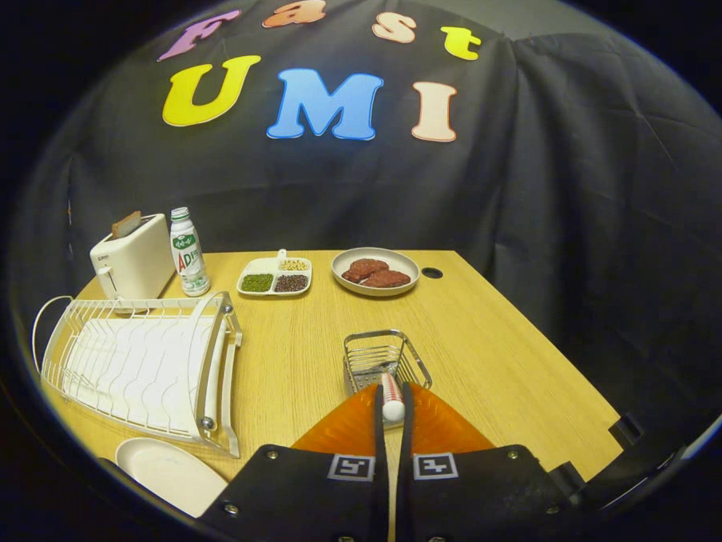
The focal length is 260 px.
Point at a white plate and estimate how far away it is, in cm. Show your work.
Pixel: (399, 263)
Edge pixels: (332, 271), (418, 271)
Apparent size = 418 - 332 = 86 px
Physical size ≈ 18.6 cm
Depth = focal length * physical size / apparent size = 260 * 18.6 / 86 = 56.2 cm
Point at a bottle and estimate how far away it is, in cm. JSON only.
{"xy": [186, 249], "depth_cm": 35.5}
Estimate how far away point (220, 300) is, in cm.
29.4
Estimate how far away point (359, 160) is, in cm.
75.1
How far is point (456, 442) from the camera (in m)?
0.080
